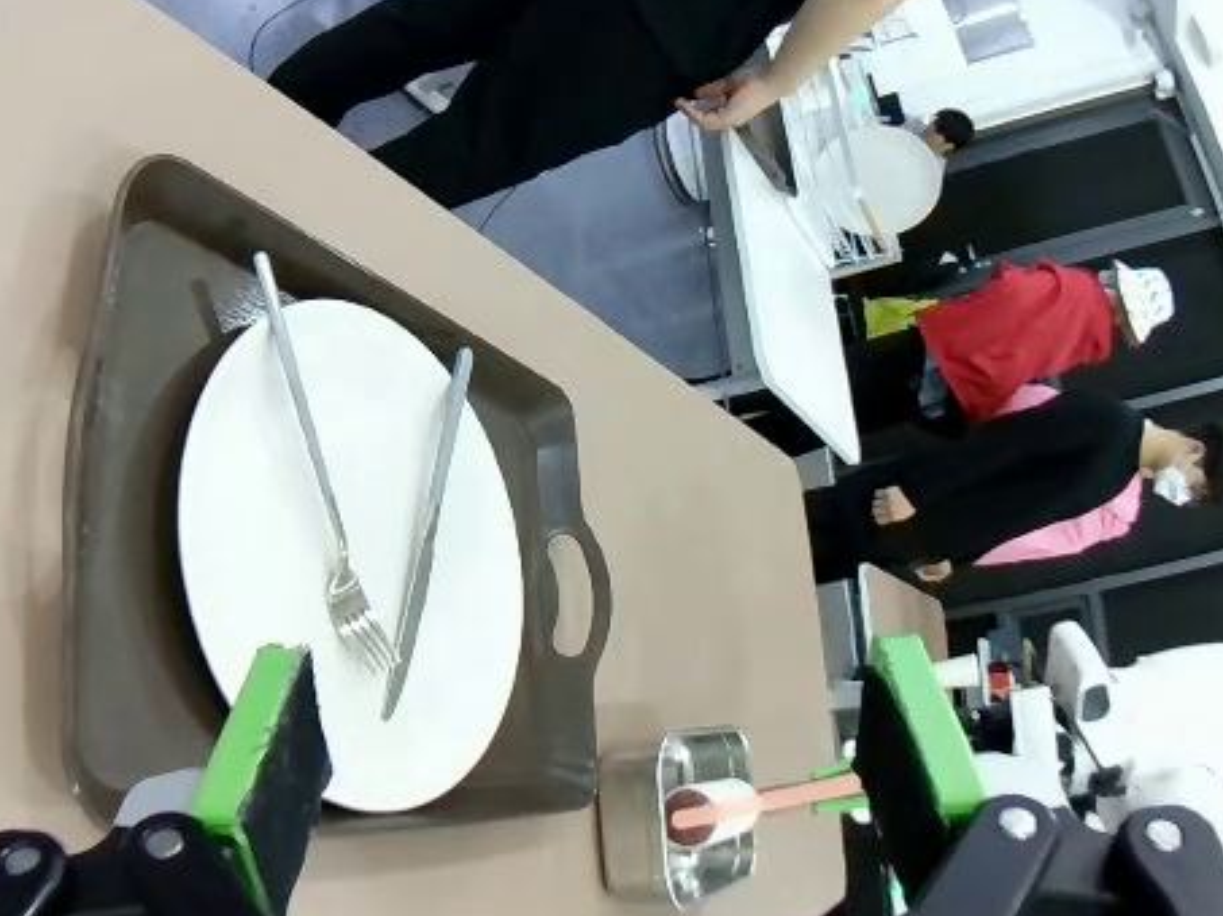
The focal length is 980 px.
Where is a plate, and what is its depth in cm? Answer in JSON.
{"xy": [298, 544], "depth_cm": 44.1}
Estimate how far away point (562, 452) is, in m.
0.680
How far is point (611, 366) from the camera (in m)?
0.838
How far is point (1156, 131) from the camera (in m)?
3.545
